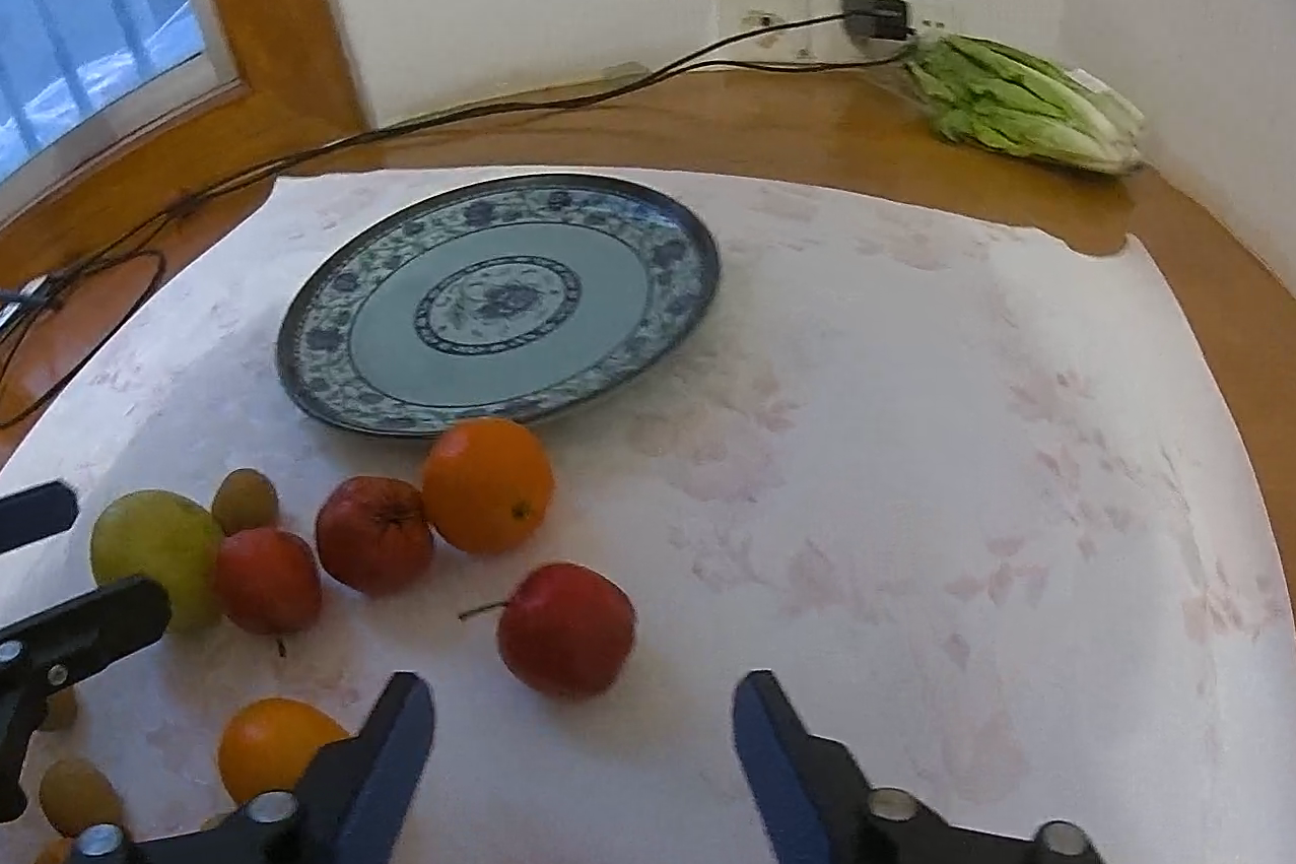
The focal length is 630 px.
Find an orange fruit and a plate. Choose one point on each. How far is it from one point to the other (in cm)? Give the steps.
Orange fruit: pixel (485, 479), depth ~ 15.3 cm
Plate: pixel (520, 296), depth ~ 23.8 cm
Difference across the image ~ 7.9 cm
Depth difference = 23.8 - 15.3 = 8.5 cm
Straight-line distance = sqrt(difference across the image**2 + depth difference**2) = sqrt(7.9**2 + 8.5**2) = 11.6 cm
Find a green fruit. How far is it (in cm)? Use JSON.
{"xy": [158, 534], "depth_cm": 15.0}
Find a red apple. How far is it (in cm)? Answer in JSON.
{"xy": [266, 576], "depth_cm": 14.9}
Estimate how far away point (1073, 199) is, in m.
0.286
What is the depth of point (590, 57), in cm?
44.6
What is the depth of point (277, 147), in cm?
44.4
